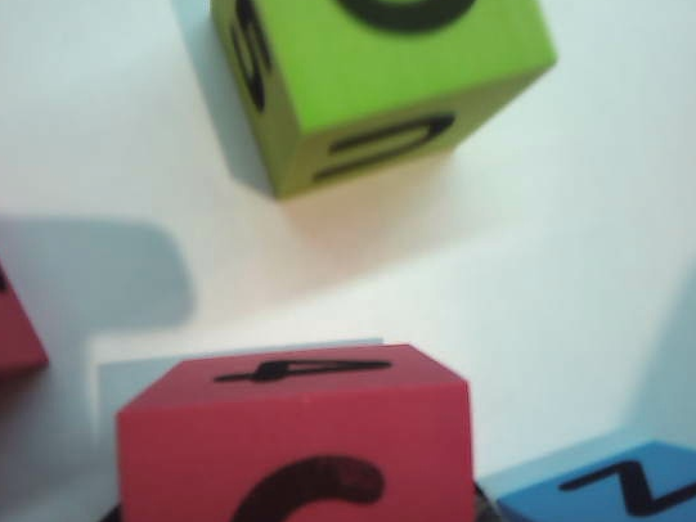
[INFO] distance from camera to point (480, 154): 6 in
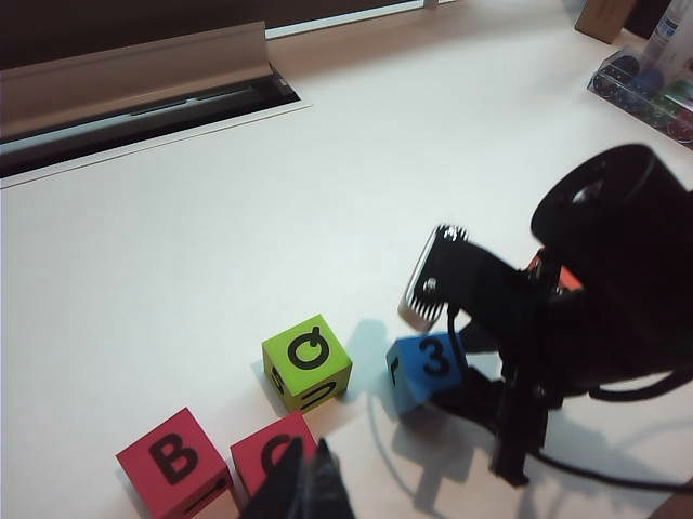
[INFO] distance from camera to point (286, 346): 15 in
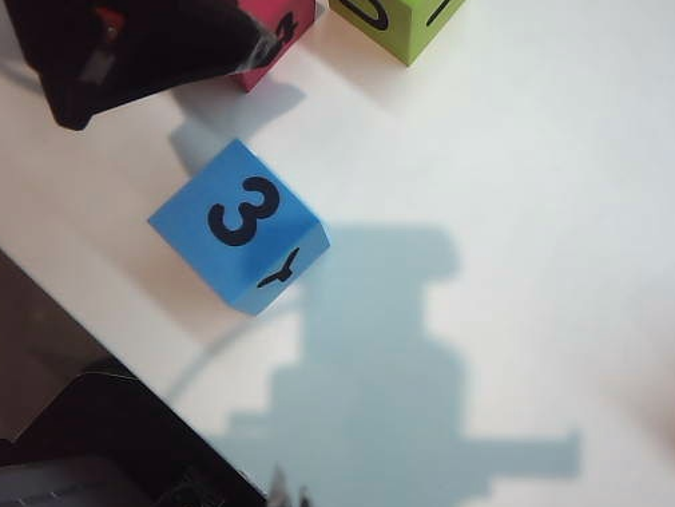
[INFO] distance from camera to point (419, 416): 11 in
